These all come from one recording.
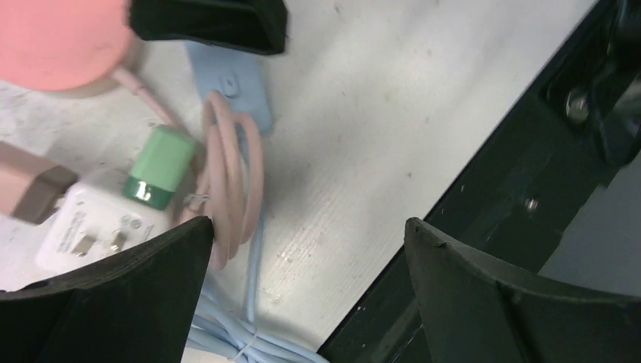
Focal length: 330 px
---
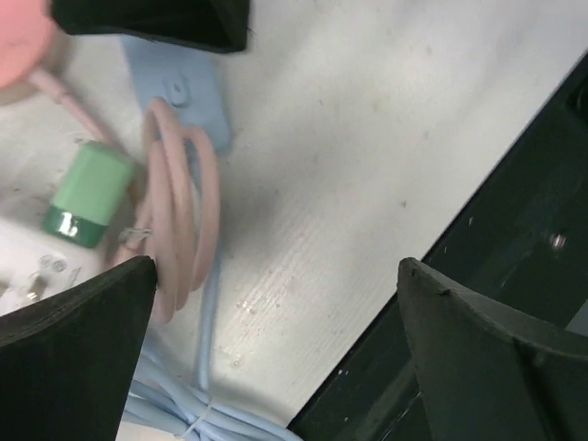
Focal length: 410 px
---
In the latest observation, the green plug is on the left.
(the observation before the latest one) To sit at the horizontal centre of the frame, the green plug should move right.
